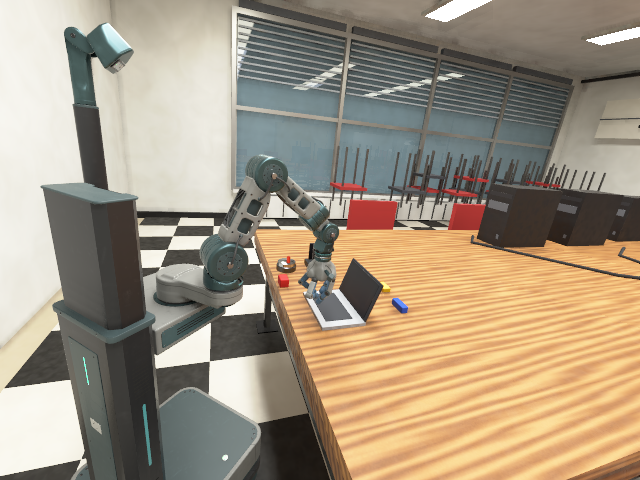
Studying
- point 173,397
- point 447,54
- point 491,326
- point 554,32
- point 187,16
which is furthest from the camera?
point 447,54

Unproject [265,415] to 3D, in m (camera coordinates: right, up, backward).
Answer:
(-0.282, -0.907, -1.548)

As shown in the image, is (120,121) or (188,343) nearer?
(188,343)

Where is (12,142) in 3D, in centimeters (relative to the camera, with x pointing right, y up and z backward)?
(-199.5, 63.3, -194.3)

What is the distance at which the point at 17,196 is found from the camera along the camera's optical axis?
1987mm

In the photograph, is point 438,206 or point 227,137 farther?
point 438,206

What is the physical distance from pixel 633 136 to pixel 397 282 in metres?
7.141

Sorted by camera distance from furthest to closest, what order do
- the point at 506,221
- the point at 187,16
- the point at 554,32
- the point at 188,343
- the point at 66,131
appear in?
the point at 554,32
the point at 187,16
the point at 66,131
the point at 506,221
the point at 188,343

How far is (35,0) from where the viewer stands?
7.240ft

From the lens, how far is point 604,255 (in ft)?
7.695

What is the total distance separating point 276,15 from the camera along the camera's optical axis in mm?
4292

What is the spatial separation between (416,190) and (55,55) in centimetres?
416.0

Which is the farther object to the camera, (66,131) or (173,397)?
(66,131)

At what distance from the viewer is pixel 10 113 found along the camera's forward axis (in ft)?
6.323

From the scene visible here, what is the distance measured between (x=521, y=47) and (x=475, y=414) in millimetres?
6539

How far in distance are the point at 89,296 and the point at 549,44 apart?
22.549ft

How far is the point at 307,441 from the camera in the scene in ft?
4.714

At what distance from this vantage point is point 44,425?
4.548ft

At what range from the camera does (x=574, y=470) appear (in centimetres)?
65.4

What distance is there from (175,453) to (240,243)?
0.873 m

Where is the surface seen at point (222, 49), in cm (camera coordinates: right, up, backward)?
(-139.3, 272.3, -428.0)

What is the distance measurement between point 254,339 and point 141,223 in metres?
3.202

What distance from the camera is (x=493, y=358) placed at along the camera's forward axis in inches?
39.20
